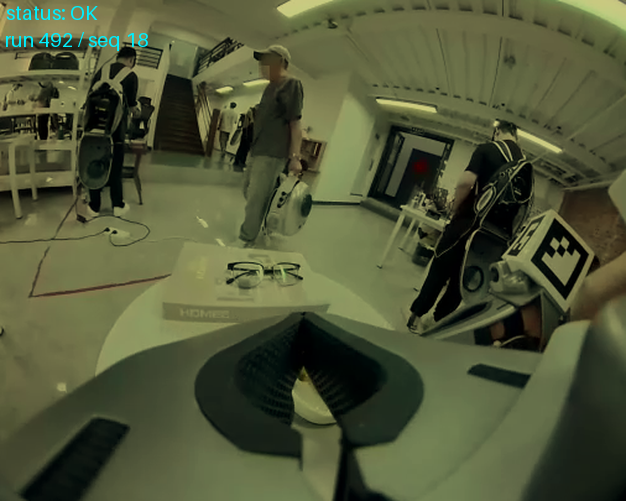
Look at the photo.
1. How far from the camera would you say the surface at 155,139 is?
10.2 feet
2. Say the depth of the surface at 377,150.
15.0 feet
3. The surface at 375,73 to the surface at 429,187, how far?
11.5 feet
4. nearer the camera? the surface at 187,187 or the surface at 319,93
the surface at 187,187
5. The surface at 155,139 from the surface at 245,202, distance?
10.8 feet
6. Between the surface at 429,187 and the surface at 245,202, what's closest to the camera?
the surface at 245,202
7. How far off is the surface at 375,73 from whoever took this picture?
8.1 feet
